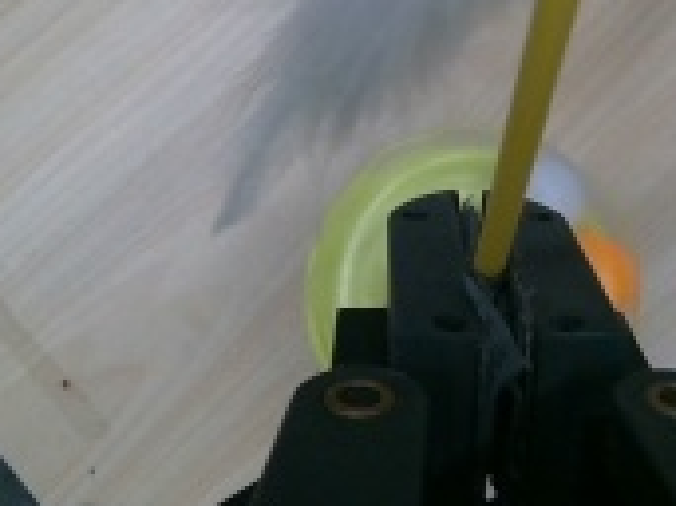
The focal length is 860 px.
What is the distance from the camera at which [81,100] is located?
31.5cm

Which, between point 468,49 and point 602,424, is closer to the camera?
point 602,424

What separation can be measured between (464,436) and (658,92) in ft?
0.753

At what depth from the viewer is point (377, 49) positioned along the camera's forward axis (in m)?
0.300

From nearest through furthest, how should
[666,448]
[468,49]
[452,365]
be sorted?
[666,448]
[452,365]
[468,49]

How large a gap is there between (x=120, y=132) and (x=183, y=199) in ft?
0.113

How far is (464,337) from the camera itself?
0.088 meters

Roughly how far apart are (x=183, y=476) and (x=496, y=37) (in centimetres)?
18.7

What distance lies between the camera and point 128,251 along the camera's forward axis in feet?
1.018

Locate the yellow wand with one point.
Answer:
[559,1]

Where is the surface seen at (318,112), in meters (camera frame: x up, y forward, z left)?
(0.050, 0.302, 0.007)

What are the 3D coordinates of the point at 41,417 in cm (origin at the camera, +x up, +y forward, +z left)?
(-5.8, 31.2, 10.5)

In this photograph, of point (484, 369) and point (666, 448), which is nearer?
point (666, 448)

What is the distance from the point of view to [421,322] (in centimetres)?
9.1

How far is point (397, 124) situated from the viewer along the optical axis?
0.297 meters

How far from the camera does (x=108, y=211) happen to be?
312mm

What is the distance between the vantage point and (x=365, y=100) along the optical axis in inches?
11.78

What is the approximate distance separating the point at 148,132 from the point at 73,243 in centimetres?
4.8
